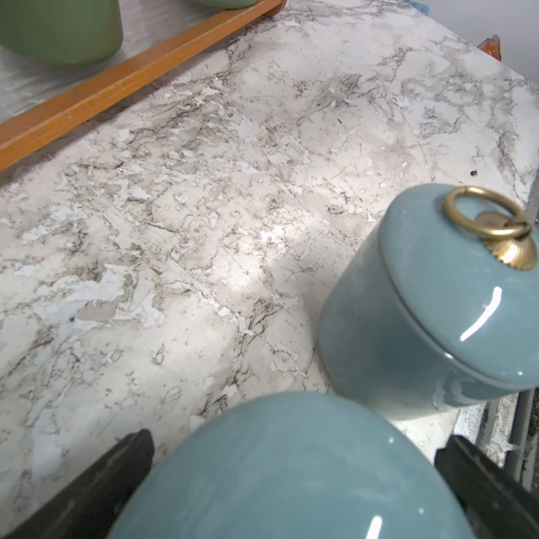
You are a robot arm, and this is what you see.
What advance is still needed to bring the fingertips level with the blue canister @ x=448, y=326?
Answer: 0.8 cm.
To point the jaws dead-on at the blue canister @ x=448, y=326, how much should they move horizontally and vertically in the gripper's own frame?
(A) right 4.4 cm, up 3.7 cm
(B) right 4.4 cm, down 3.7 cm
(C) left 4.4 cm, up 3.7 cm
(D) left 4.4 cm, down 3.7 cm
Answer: (A) right 4.4 cm, up 3.7 cm
